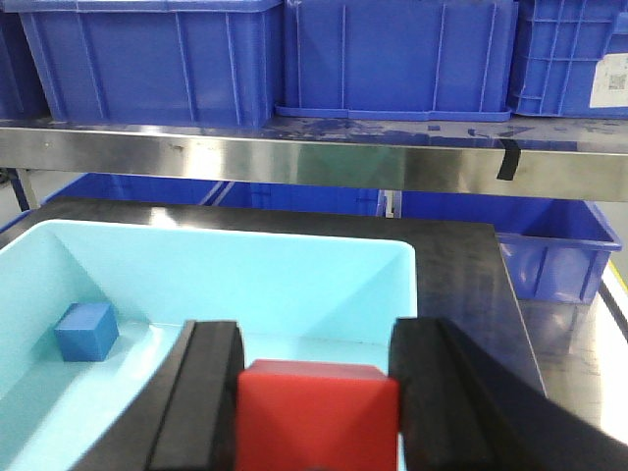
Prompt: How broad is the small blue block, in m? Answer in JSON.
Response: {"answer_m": 0.05}

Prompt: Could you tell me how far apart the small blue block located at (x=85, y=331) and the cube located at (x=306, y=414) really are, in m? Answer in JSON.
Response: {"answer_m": 0.35}

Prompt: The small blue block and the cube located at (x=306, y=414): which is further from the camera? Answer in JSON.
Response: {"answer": "small blue block"}

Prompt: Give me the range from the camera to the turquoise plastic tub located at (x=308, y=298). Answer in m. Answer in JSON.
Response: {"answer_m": 0.41}

